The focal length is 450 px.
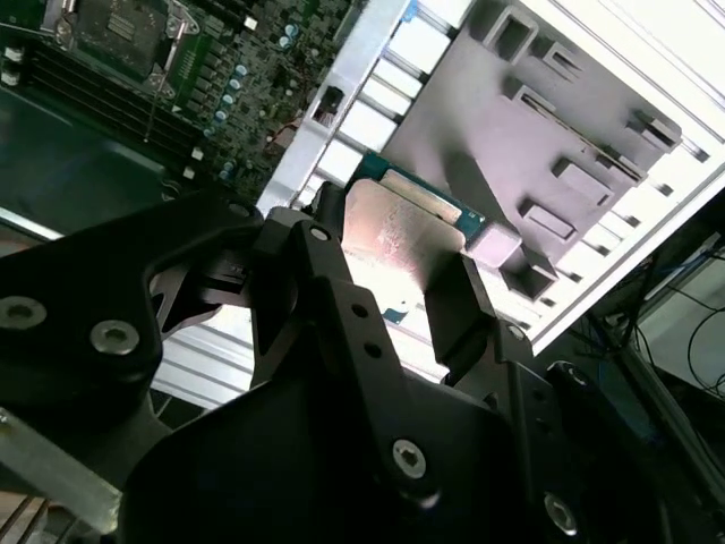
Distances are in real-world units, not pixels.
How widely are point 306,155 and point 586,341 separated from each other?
1.249 m

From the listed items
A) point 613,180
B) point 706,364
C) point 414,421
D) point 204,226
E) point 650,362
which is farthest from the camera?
point 706,364

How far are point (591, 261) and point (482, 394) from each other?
0.429 m

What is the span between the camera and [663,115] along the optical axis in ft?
1.241

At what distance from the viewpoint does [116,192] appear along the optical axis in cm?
34.5

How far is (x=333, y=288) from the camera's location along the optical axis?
0.091 meters

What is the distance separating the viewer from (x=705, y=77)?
371 mm

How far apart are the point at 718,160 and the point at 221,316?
0.529 m

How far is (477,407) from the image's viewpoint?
0.091 meters

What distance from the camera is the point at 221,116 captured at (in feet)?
1.208

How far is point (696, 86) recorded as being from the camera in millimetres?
375

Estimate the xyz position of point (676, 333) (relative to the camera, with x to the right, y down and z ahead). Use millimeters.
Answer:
(1017, 210, 1430)

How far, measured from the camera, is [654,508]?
0.083 metres

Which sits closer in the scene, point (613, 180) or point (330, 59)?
point (330, 59)

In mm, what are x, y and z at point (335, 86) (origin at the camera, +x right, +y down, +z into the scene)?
(-12, -89, 220)

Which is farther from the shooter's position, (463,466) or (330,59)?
(330,59)

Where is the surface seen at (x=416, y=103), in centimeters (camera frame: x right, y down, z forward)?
(4.7, -14.1, 38.2)

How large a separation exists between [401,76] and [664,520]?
360 mm

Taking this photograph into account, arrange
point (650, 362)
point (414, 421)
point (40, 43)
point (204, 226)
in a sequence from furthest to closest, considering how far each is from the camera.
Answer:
point (650, 362) → point (40, 43) → point (204, 226) → point (414, 421)

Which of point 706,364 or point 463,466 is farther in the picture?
point 706,364

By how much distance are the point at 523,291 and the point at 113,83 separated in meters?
0.415

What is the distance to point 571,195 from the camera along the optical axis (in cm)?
42.4

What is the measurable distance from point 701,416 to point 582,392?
2.118m
